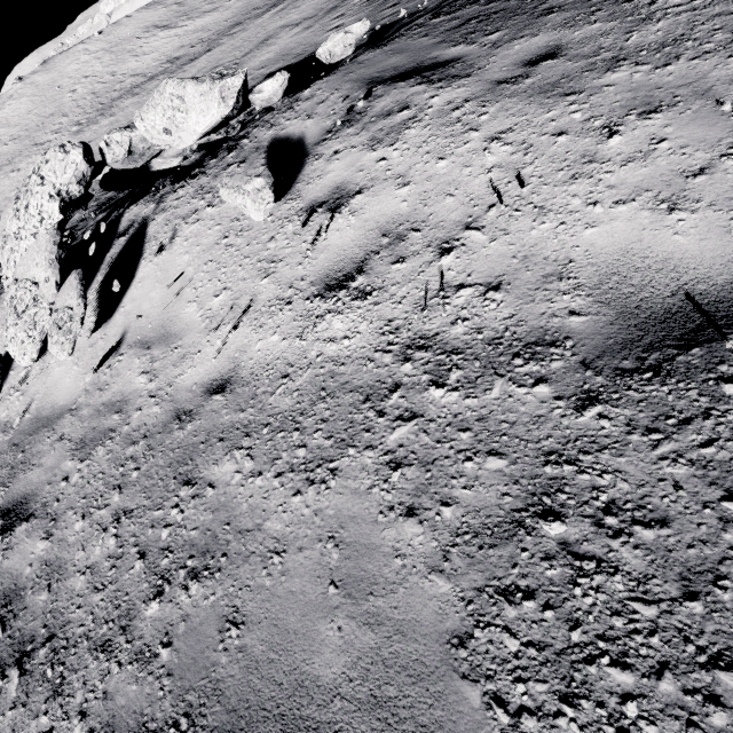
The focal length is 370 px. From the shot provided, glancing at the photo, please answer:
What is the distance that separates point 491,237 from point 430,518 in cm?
189

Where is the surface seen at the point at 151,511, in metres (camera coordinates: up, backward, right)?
(-1.03, -2.60, -1.52)

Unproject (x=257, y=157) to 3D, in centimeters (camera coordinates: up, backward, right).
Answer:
(269, -472, -141)

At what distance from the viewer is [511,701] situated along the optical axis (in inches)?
50.9

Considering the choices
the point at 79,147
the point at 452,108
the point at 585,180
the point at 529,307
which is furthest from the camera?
the point at 79,147

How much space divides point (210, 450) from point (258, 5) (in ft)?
201

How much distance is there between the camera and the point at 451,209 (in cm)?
283

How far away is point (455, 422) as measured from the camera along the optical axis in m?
2.01

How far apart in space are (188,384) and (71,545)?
4.73ft

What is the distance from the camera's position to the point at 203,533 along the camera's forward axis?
7.52 ft

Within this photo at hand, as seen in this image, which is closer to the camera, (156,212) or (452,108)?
(452,108)

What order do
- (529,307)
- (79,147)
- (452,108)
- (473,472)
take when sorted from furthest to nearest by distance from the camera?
(79,147) → (452,108) → (529,307) → (473,472)

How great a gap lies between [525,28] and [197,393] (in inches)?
195

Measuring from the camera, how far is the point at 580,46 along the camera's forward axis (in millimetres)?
3260

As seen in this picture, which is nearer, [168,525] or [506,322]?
[506,322]

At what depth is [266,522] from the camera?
2.14m

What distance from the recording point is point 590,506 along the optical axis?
153cm

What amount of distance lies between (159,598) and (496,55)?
17.6 feet

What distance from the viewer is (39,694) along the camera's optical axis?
6.94 ft

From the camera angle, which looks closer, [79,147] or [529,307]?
[529,307]

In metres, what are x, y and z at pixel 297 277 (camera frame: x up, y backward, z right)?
(0.80, -3.30, -0.62)

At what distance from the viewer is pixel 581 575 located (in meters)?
1.41

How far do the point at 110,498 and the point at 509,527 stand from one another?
2.93 metres
